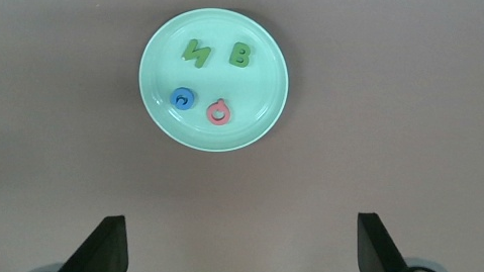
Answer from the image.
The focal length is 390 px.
What would you say the width of the mint green plate is?
A) 3.6 in B) 7.7 in C) 16.5 in D) 1.7 in
B) 7.7 in
What depth does the camera see the green letter near x=192, y=52 at?
A) 12.8 in B) 20.8 in
B) 20.8 in
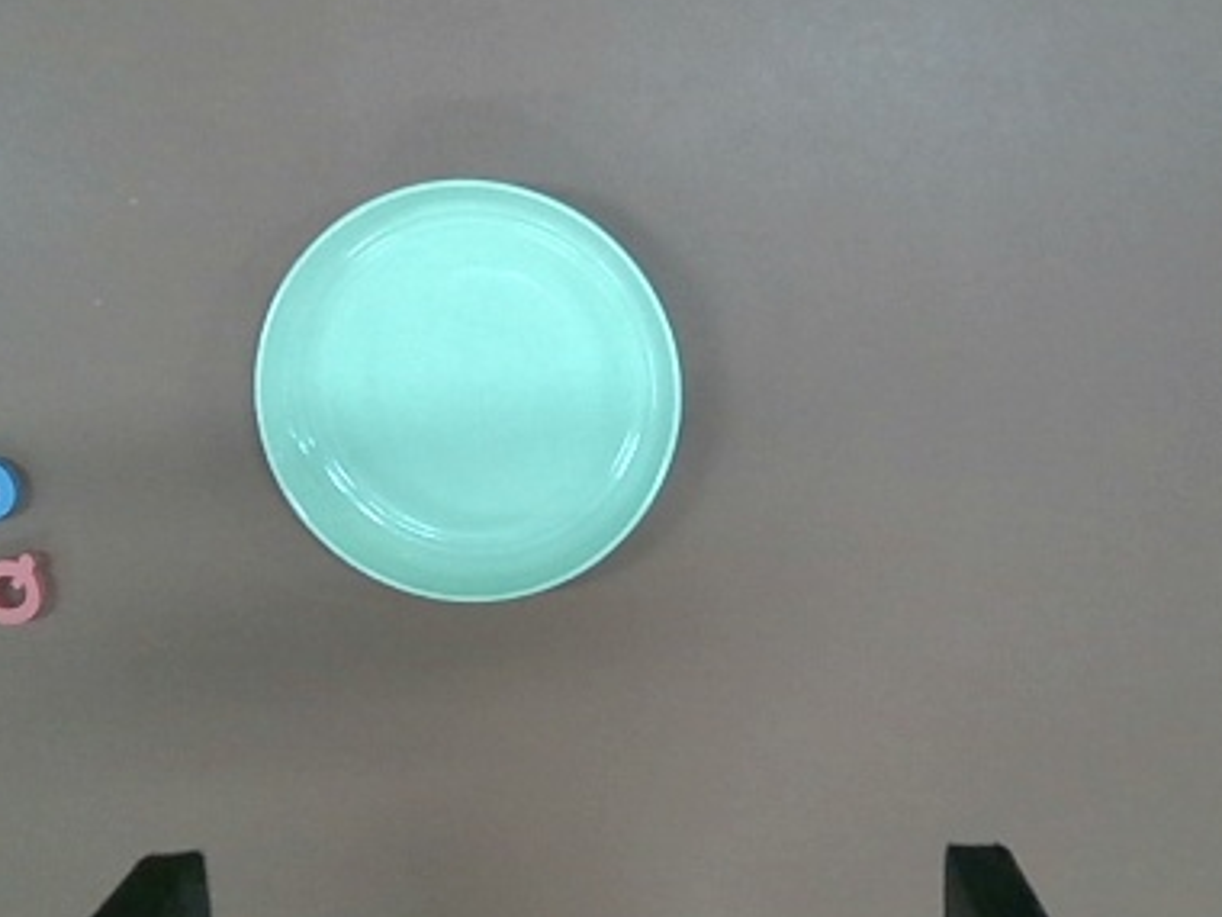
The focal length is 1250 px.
What would you say the width of the green plate is?
A) 7.8 in B) 16.9 in C) 36.9 in
A) 7.8 in
What depth does the camera see the green plate at?
A) 34.9 in B) 23.6 in
B) 23.6 in
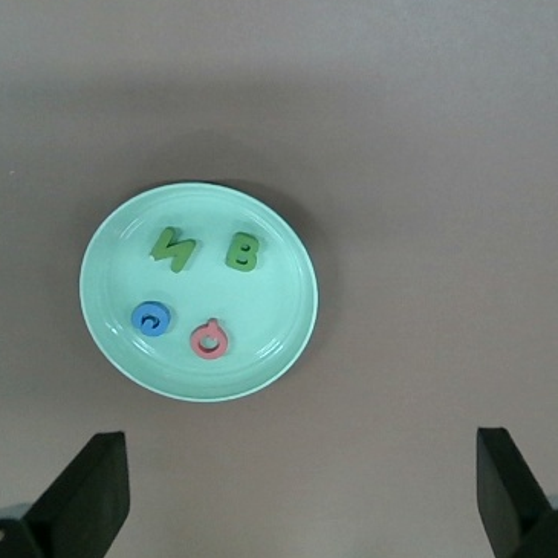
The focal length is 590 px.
What depth does the camera see the mint green plate at?
A) 11.4 in B) 20.4 in
B) 20.4 in
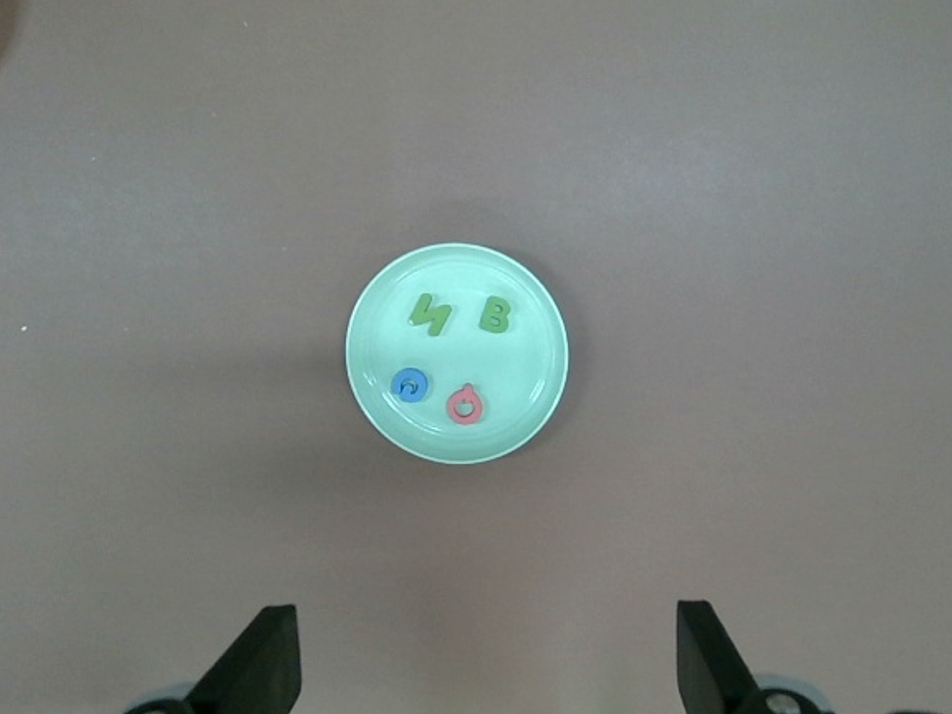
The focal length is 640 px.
What depth does the camera see the mint green plate at?
A) 23.1 in B) 14.6 in
A) 23.1 in
